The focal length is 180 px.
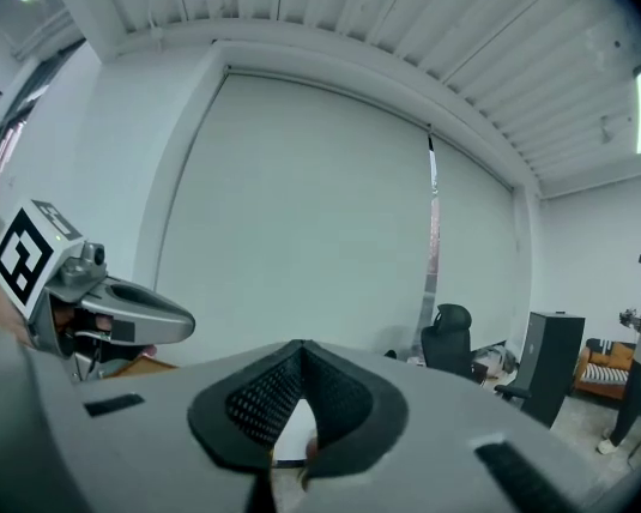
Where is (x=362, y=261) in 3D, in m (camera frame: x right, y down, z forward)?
(0.251, 0.032, 1.081)

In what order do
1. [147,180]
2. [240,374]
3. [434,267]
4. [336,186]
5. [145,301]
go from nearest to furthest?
[240,374]
[145,301]
[147,180]
[336,186]
[434,267]

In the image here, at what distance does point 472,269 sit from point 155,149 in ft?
7.837

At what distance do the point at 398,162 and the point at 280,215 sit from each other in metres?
0.951

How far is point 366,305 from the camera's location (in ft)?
3.546

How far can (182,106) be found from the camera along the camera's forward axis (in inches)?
25.49

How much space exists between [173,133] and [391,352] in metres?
1.726

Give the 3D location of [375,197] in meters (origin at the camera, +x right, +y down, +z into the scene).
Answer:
(0.360, -0.381, 1.128)

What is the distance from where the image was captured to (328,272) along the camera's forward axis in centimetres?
101.7

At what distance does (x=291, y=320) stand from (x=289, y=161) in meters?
0.912

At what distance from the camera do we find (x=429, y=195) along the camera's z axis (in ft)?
4.173

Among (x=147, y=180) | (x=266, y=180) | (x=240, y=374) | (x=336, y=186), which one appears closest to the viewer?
(x=240, y=374)

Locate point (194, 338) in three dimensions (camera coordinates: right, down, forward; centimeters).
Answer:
(-65.1, 43.9, 77.9)

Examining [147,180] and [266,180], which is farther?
[266,180]

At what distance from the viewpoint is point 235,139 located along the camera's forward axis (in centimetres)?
90.1

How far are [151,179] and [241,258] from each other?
0.603 meters

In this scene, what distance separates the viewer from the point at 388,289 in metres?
1.132

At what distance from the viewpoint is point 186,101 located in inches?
25.67

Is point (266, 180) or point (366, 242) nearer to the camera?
point (266, 180)

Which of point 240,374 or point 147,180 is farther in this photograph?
point 147,180

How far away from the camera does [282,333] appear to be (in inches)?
36.43

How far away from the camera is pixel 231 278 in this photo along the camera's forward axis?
0.862m

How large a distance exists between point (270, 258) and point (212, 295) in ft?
1.180
